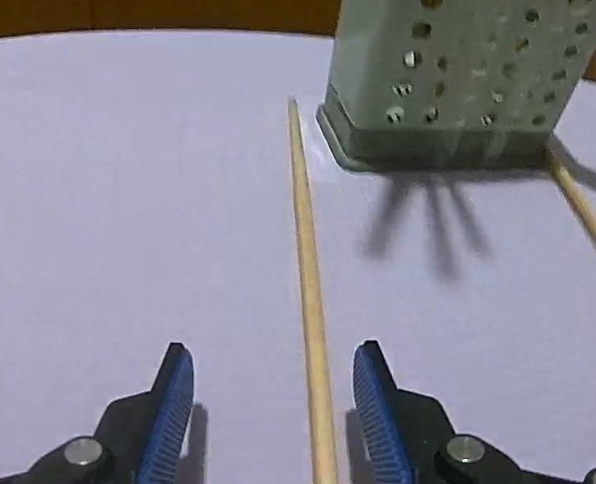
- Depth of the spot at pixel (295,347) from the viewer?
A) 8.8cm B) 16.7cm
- B
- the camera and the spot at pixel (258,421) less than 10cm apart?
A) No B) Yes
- A
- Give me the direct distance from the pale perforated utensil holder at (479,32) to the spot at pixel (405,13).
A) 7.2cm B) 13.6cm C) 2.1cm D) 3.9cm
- D
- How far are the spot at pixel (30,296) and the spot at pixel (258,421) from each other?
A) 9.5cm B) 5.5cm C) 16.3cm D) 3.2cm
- A
